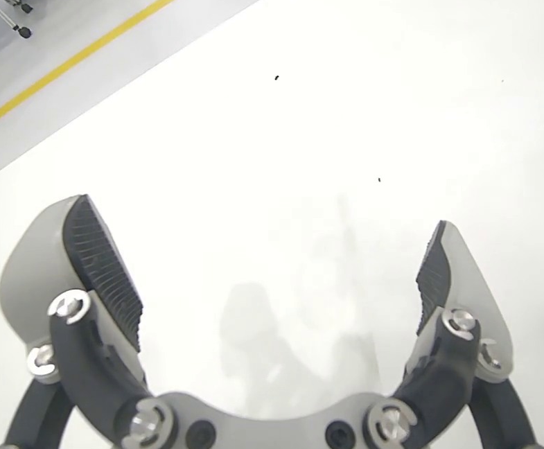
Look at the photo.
How far away from the viewer does pixel x=331, y=320 sit?
A: 8.7 centimeters
B: 18.2 centimeters
B: 18.2 centimeters
Need the farther of pixel x=344, y=1 and pixel x=16, y=92 from the camera.
A: pixel x=344, y=1
B: pixel x=16, y=92
B: pixel x=16, y=92
How far is pixel x=146, y=69 from where the picture was taken?
A: 81.1 centimeters
B: 145.3 centimeters
B: 145.3 centimeters
How far from the camera would you say pixel x=520, y=102 is?
A: 10.3 centimeters
B: 18.7 centimeters
B: 18.7 centimeters
how far apart pixel x=146, y=69 and pixel x=331, y=320
A: 159.0 centimeters
B: 298.8 centimeters
A: 159.0 centimeters
Straight-line distance, pixel x=520, y=102 to pixel x=364, y=220?
A: 49.4 centimeters
B: 30.6 centimeters
C: 19.0 centimeters
D: 11.8 centimeters
D: 11.8 centimeters
